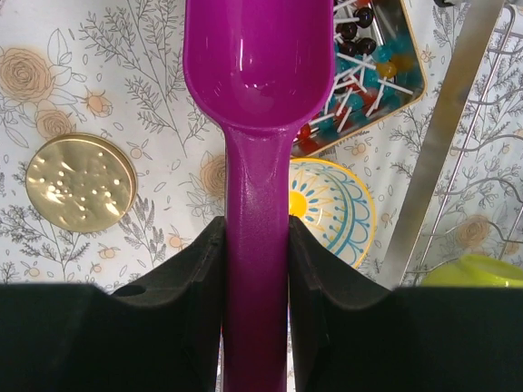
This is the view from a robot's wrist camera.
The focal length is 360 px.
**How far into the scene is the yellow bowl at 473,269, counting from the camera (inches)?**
11.1 in

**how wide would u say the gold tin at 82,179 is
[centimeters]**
8.1 cm

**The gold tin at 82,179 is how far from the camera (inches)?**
11.2 in

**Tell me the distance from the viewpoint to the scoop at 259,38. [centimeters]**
15.6 cm

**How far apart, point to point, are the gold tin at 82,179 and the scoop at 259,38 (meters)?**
0.203 m

